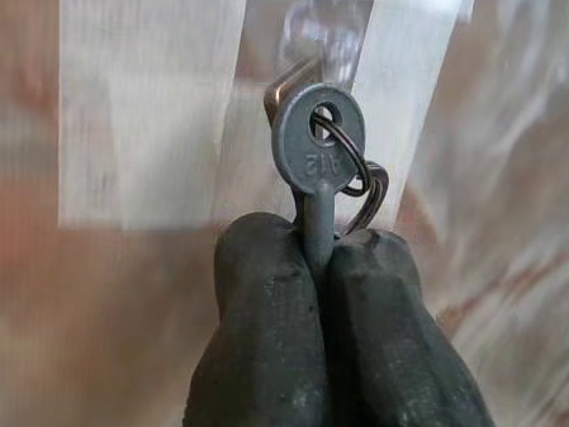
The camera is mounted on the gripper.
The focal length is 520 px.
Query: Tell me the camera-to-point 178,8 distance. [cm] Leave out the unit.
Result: 9.4
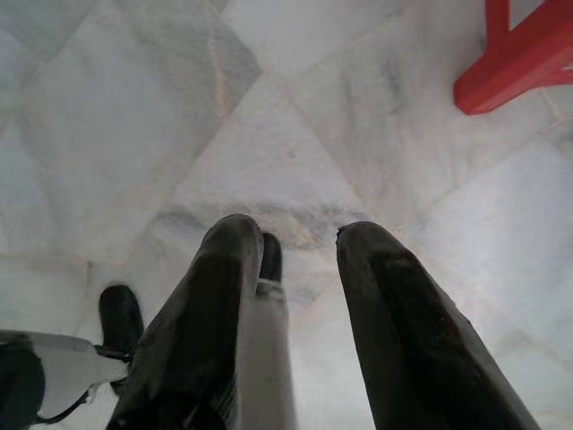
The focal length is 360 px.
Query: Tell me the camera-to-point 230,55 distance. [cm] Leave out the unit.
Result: 64.7
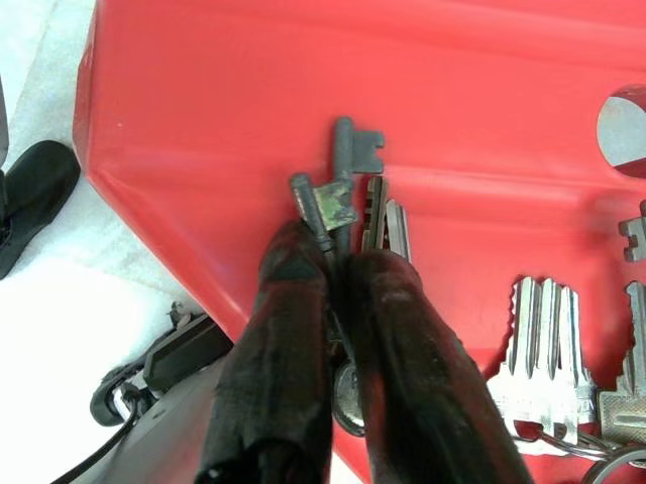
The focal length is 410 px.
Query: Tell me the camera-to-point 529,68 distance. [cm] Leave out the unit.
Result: 12.4
